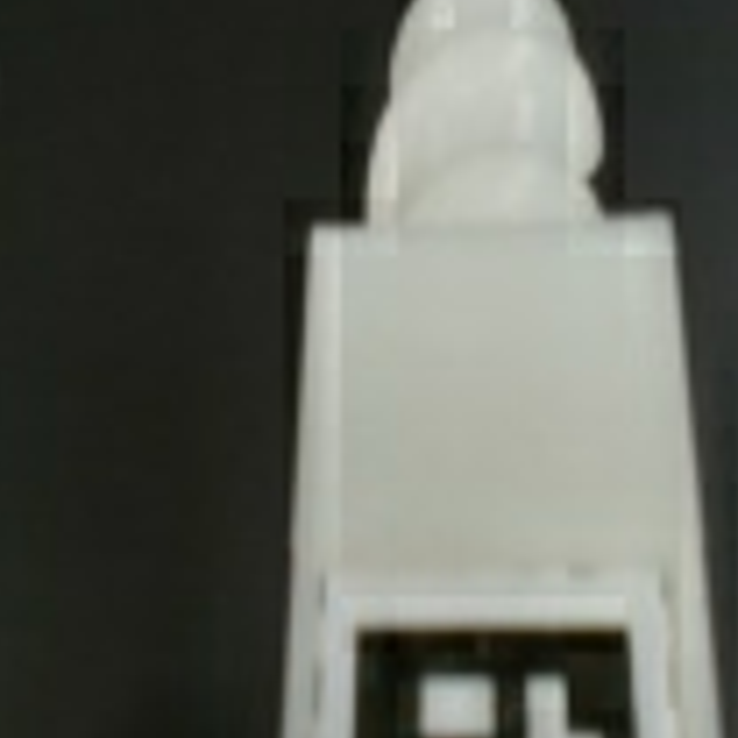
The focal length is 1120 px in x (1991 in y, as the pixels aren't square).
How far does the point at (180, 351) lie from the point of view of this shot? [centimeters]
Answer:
18.7 cm
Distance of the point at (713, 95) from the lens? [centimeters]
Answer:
19.5 cm
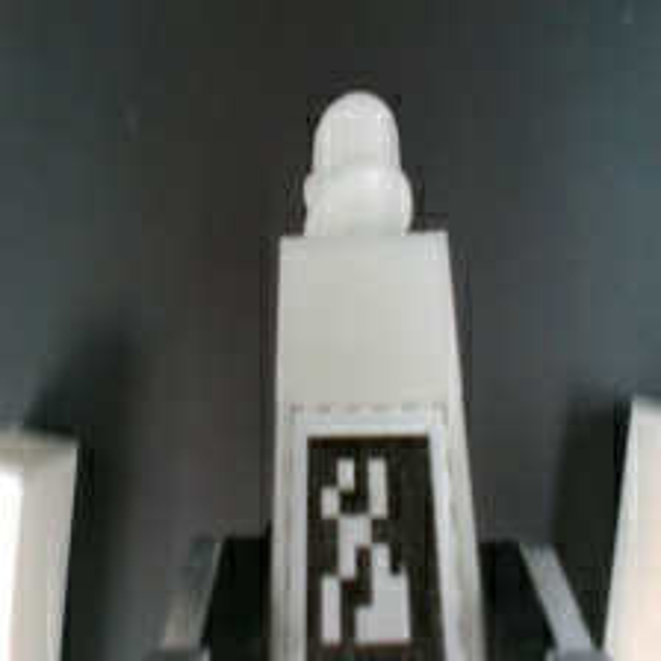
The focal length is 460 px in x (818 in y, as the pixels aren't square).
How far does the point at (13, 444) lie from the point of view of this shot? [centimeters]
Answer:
14.3 cm
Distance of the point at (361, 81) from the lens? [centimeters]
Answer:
15.8 cm
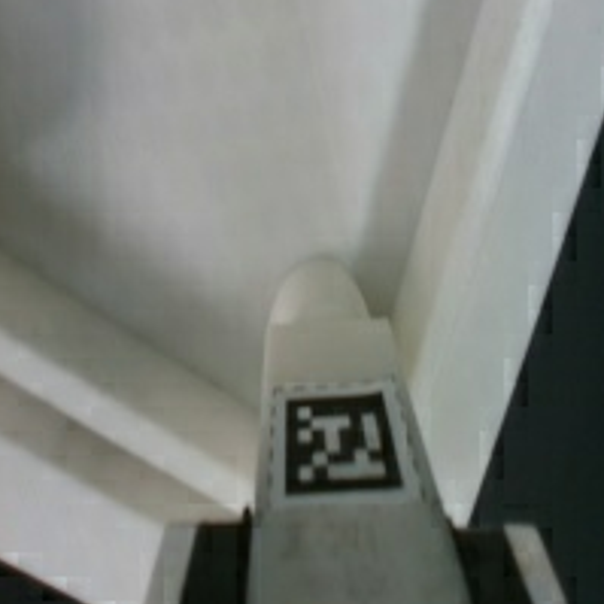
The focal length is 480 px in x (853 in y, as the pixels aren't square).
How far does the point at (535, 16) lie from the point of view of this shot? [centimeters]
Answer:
11.1 cm
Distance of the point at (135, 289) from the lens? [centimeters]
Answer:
14.7 cm
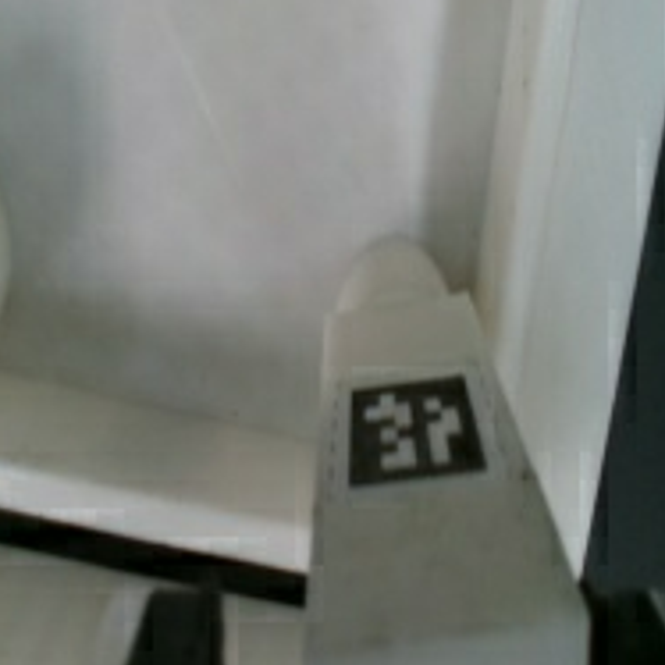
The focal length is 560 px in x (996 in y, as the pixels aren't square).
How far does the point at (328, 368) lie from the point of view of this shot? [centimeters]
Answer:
10.7 cm
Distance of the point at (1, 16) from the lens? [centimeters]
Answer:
14.0 cm
